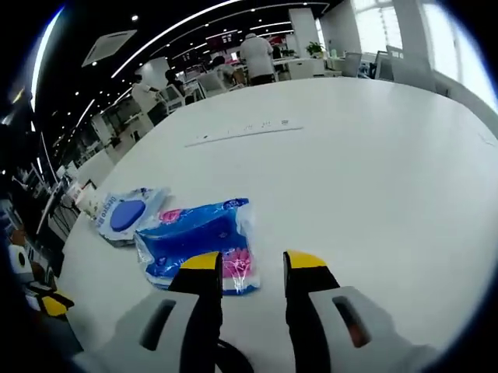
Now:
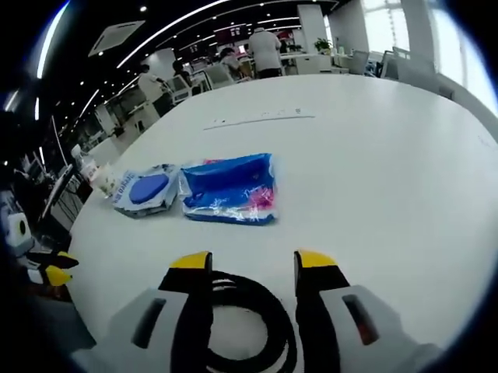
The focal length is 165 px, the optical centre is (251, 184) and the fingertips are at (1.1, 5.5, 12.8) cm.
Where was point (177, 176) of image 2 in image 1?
[152, 203]
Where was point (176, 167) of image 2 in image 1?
[153, 192]
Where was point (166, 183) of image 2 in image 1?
[142, 211]
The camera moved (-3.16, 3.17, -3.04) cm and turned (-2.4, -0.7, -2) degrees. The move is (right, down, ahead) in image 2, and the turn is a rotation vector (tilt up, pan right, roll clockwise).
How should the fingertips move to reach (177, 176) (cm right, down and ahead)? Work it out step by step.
Match in image 1: (152, 203)
Lens distortion: too large to triangulate
Estimated depth ≈ 26.7 cm
Right of the camera ≈ -13.0 cm
Down from the camera ≈ -1.4 cm
From the fingertips = (right, down, depth) − fingertips = (-13.0, -1.4, 26.7) − (1.1, 5.5, 12.8) = (-14.1, -6.9, 13.9) cm
Between the fingers? no
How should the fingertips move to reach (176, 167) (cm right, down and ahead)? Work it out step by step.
Match in image 1: (153, 192)
Lens distortion: too large to triangulate
Estimated depth ≈ 29.9 cm
Right of the camera ≈ -14.8 cm
Down from the camera ≈ -3.3 cm
From the fingertips = (right, down, depth) − fingertips = (-14.8, -3.3, 29.9) − (1.1, 5.5, 12.8) = (-15.9, -8.8, 17.1) cm
Between the fingers? no
